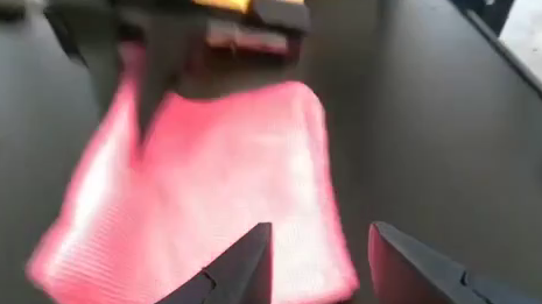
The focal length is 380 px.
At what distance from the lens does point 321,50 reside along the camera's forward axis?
12.84 inches

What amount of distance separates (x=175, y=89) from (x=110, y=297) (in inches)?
6.73

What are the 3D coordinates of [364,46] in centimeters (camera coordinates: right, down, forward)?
(8.1, -9.1, 32.7)

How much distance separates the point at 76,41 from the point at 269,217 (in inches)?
5.22

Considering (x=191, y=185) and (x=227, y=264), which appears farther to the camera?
(x=191, y=185)

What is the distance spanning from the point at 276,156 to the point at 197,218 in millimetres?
62

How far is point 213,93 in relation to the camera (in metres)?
0.29

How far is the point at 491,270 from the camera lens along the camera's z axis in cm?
17.6

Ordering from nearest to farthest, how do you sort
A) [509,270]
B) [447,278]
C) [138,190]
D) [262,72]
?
[447,278], [509,270], [138,190], [262,72]

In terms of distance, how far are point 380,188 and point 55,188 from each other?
0.20 m

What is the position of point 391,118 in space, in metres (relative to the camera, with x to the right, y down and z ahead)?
(0.083, -0.023, 0.259)

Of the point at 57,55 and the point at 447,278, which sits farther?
the point at 57,55

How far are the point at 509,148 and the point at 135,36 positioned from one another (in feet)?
0.76

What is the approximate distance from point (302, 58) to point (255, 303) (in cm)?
26.9

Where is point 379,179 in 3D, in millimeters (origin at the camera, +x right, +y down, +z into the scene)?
(64, 17, 221)

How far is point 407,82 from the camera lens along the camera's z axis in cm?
28.7

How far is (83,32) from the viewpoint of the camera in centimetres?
19.5

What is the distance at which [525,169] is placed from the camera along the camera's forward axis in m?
0.22

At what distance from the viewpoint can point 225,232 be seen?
203mm

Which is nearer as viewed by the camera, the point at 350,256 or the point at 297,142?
the point at 350,256

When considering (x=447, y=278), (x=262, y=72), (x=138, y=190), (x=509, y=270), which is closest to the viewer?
(x=447, y=278)

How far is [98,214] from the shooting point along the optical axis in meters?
0.19

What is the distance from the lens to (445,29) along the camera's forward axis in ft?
1.11
